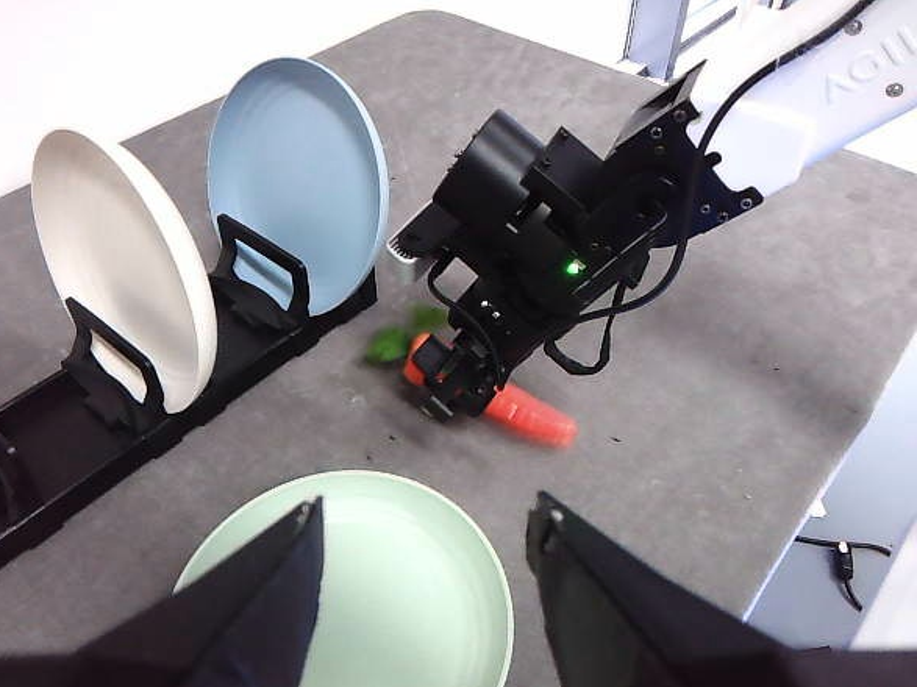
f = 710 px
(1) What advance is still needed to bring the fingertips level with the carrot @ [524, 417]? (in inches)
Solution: 14.1 inches
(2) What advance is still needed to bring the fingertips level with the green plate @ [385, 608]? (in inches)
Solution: 9.4 inches
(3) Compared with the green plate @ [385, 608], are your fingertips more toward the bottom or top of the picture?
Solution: top
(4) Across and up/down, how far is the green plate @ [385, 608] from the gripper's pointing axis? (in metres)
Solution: 0.026 metres left / 0.213 metres down
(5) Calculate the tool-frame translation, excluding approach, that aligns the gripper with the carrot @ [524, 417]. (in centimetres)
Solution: 7.0 centimetres right / 13.9 centimetres down
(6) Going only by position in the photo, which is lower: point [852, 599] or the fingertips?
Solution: point [852, 599]
